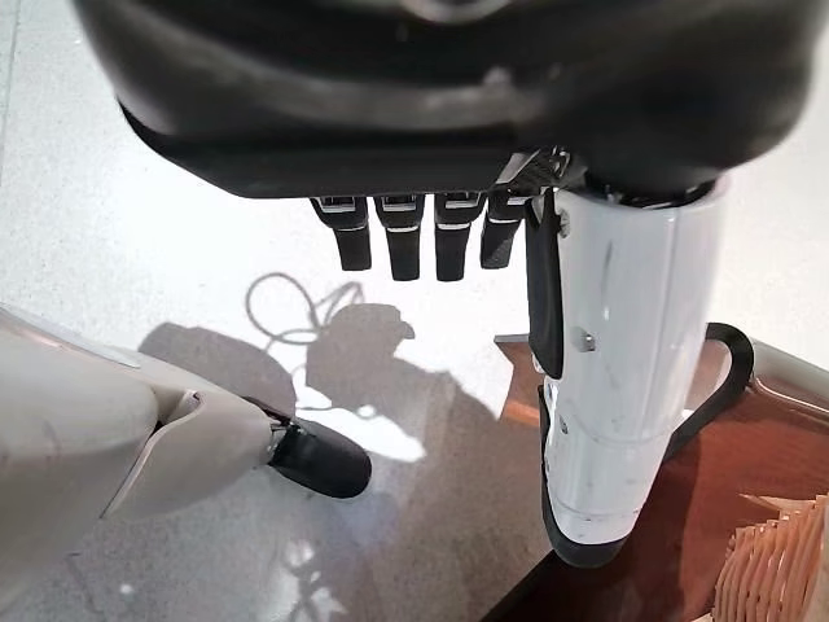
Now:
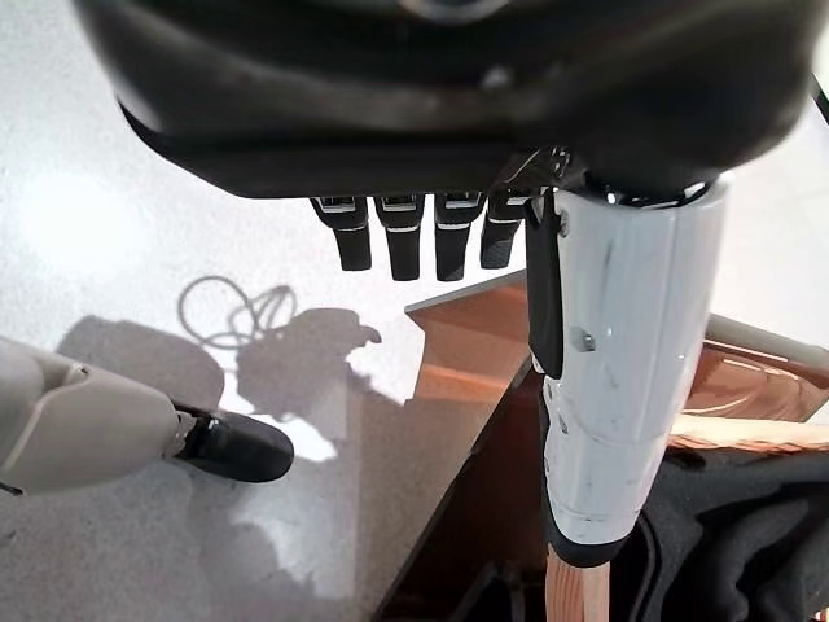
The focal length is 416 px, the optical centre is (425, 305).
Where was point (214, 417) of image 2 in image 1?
[299, 426]
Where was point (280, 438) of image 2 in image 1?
[360, 452]
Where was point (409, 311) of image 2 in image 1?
[499, 342]
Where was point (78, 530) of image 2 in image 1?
[166, 514]
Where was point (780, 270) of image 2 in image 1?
out of view
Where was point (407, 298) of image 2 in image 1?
[497, 328]
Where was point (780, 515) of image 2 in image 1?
out of view
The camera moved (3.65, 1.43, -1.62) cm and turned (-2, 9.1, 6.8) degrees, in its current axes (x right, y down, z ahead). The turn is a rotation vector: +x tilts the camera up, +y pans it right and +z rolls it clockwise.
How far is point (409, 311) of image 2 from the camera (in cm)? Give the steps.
Same point in image 1: (499, 342)
Lens distortion: small
Corrected for the turn = (499, 342) rotated by (2, -9.1, -6.8) degrees = (435, 322)
Parallax in x = 435 - 409 = 26 px
Pixels from centre = 435 - 425 = 10 px
Depth = (focal length · move right - pixels from centre · move ahead) / parallax = (416 · 3.65 - 10 · (-1.62)) / 26 = (1518.4 - (-16.2)) / 26 = 1534.6 / 26 = 59.0 cm
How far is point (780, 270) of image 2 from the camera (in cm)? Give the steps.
Same point in image 1: out of view, so can't triangulate
Depth ≈ 99.1 cm
